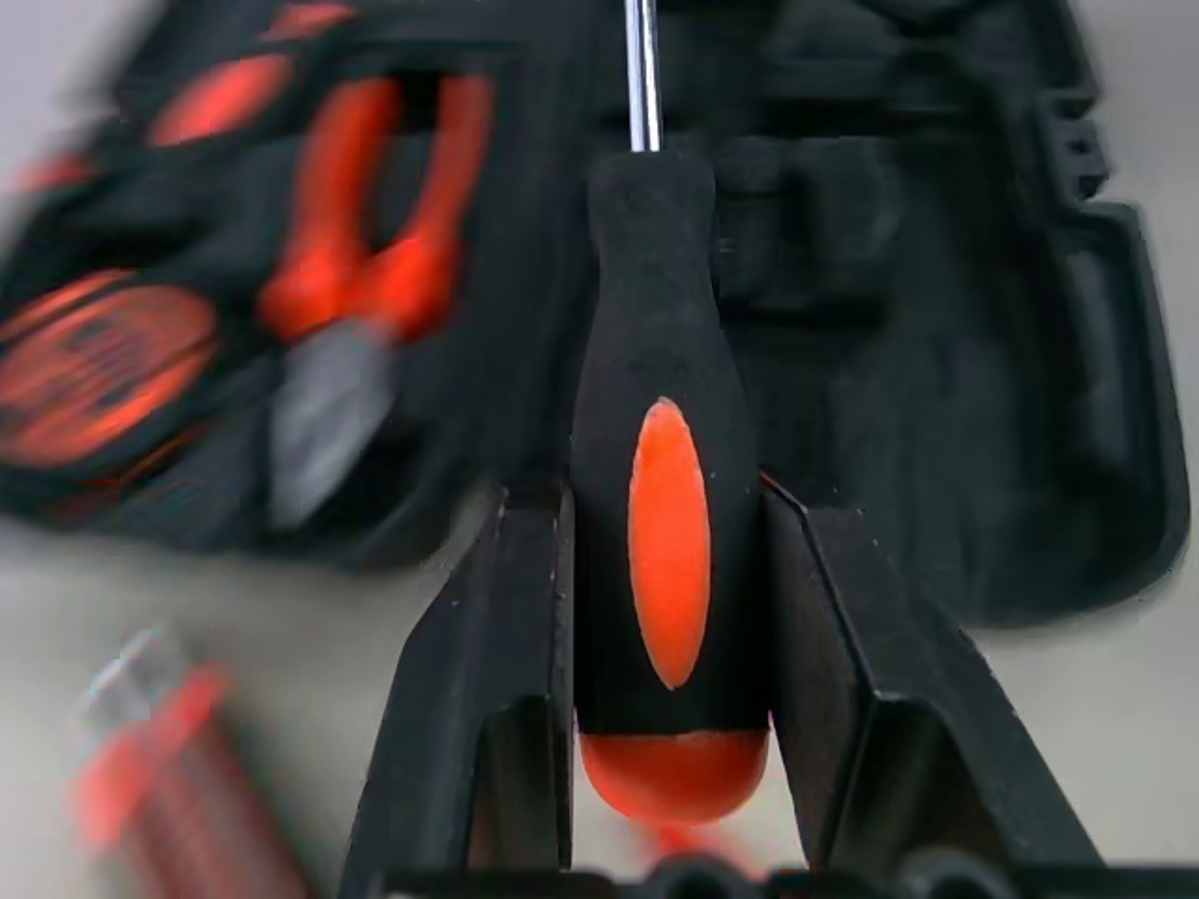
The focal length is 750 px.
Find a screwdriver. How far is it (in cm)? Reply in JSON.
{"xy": [656, 525], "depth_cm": 7.7}
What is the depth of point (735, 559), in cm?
7.8
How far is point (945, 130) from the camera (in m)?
0.220
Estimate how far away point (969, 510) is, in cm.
16.4
